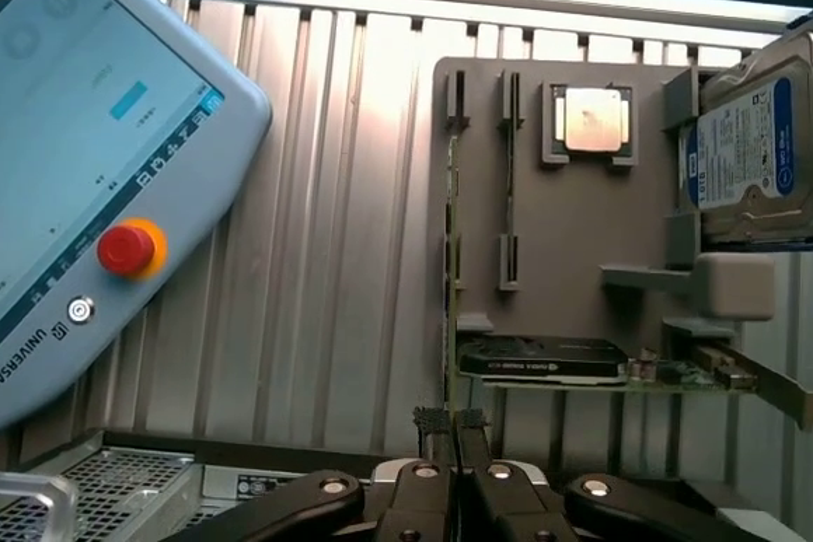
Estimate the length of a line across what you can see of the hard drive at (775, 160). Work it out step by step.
Actual size ≈ 10.1 cm
Opposite edges: (767, 46), (782, 242)
Apparent size = √((782 - 767)² + (242 - 46)²) = 197 px
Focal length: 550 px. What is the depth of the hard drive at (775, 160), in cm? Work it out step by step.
Distance from the camera = focal length · actual size / apparent size = 550 · 10.1 / 197 = 28.2 cm
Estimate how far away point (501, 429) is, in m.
0.369
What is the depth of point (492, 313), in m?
0.365
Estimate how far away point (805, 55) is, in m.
0.255
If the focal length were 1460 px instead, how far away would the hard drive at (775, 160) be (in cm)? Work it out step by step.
Distance from the camera = focal length · actual size / apparent size = 1460 · 10.1 / 197 = 74.9 cm
